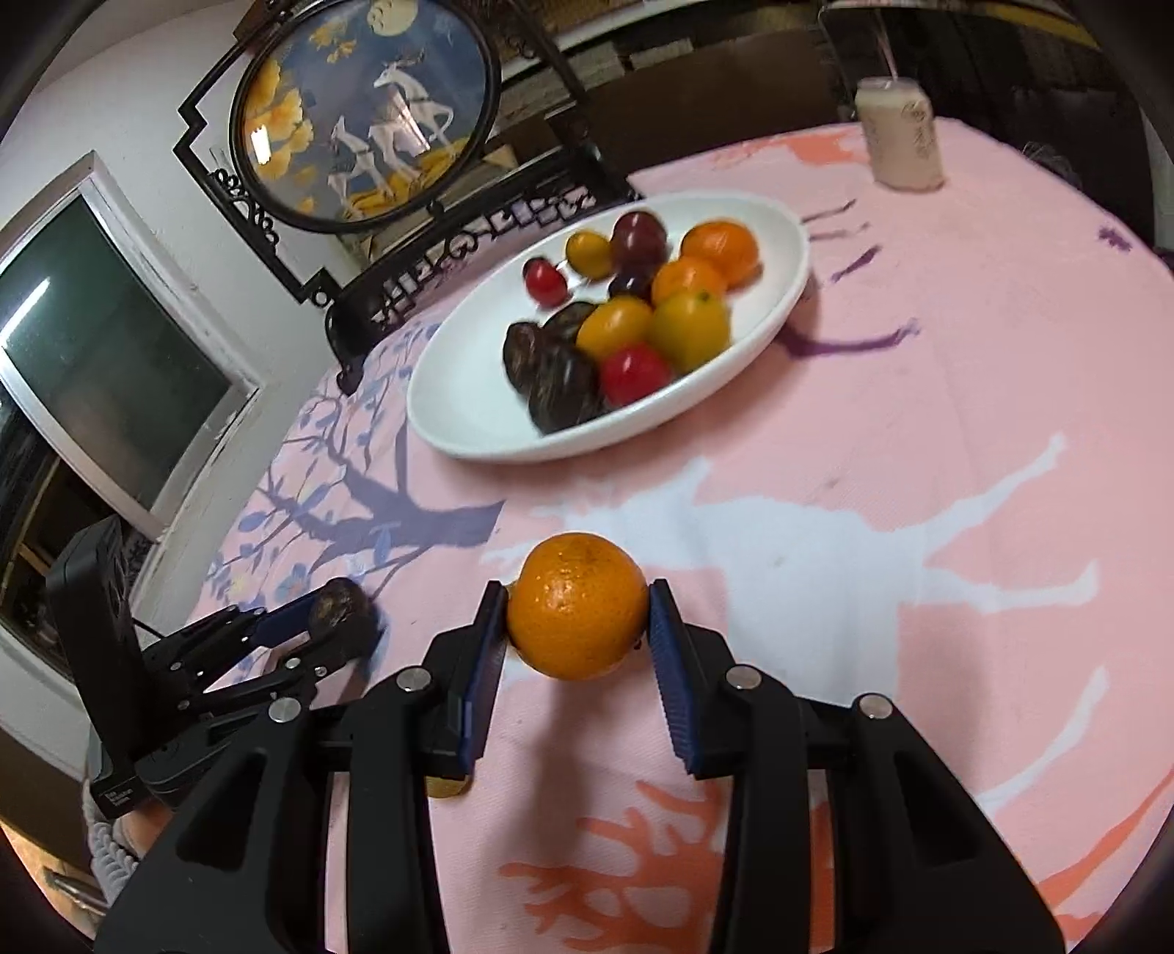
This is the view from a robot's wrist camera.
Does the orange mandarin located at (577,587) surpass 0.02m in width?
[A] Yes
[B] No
[A] Yes

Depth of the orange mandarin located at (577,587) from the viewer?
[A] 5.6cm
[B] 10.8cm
[B] 10.8cm

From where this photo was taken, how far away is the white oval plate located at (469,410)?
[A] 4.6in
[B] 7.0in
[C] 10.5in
[C] 10.5in

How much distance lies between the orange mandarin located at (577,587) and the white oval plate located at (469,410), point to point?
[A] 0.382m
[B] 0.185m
[B] 0.185m

